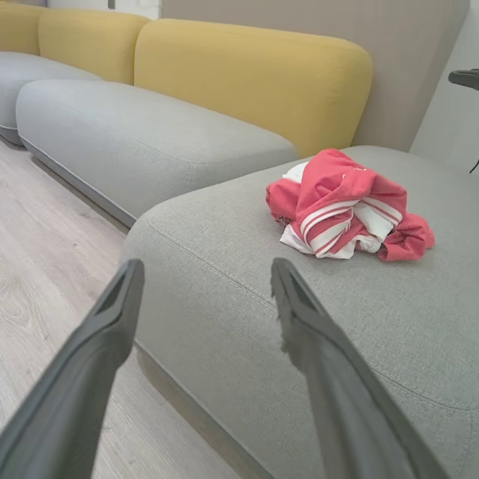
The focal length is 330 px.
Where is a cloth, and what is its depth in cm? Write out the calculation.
Position in the image: (338, 205)
Endpoints: (266, 201), (406, 206)
Apparent size = sqrt((406 - 266)**2 + (206 - 201)**2) = 140 px
Real size ~ 18.8 cm
Distance = focal length * real size / apparent size = 330 * 18.8 / 140 = 44.3 cm
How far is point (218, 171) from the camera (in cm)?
84.6
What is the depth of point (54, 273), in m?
0.868
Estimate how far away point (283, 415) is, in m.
0.381
